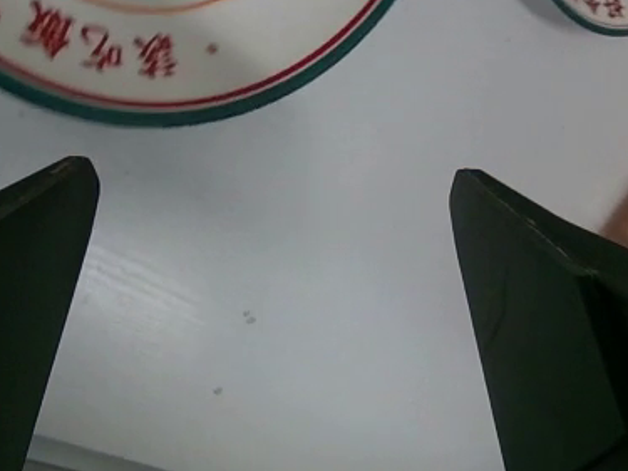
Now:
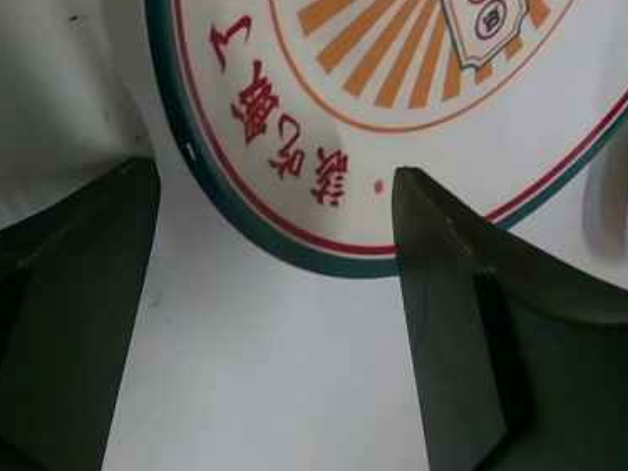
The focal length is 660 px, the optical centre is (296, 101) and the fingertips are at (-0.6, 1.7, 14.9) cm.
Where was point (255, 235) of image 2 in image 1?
[106, 119]
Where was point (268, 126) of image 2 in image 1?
[70, 40]
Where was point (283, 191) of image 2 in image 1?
[110, 80]
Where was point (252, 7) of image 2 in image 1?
out of view
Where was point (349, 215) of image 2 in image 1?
[190, 77]
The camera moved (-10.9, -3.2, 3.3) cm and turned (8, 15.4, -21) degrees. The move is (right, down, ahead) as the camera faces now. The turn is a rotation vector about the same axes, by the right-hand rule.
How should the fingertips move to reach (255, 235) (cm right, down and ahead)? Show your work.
Match in image 1: (106, 119)
Lens distortion: small
Corrected for the turn = (106, 119) rotated by (-8, -15.4, 21) degrees = (-116, 104)
Shift in x = -116 - 255 = -371 px
Pixels from centre = -116 - 296 = -412 px
Depth = (focal length * move right - pixels from centre * move ahead) / shift = (660 * (-10.9) - (-412) * 3.3) / (-371) = (-7194 - (-1359.6)) / (-371) = -5834.4 / (-371) = 15.7 cm
Right of the camera = (x - centre x) * depth / focal length = (255 - 296) * 15.7 / 660 = -1.0 cm
Down from the camera = (y - centre y) * depth / focal length = (235 - 101) * 15.7 / 660 = 3.2 cm
Offset = (right, down, depth) - fingertips = (-1.0, 3.2, 15.7) - (-0.6, 1.7, 14.9) = (-0.4, 1.5, 0.8) cm
Between the fingers? maybe
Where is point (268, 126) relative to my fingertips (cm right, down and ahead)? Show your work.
Match in image 1: (70, 40)
Lens distortion: small
Corrected for the turn = (70, 40) rotated by (-8, -15.4, 21) degrees = (-119, 7)
Shift in x = -119 - 268 = -387 px
Pixels from centre = -119 - 296 = -415 px
Depth = (focal length * move right - pixels from centre * move ahead) / shift = (660 * (-10.9) - (-415) * 3.3) / (-387) = (-7194 - (-1369.5)) / (-387) = -5824.5 / (-387) = 15.1 cm
Right of the camera = (x - centre x) * depth / focal length = (268 - 296) * 15.1 / 660 = -0.6 cm
Down from the camera = (y - centre y) * depth / focal length = (126 - 101) * 15.1 / 660 = 0.6 cm
Offset = (right, down, depth) - fingertips = (-0.6, 0.6, 15.1) - (-0.6, 1.7, 14.9) = (0.0, -1.1, 0.2) cm
Between the fingers? maybe
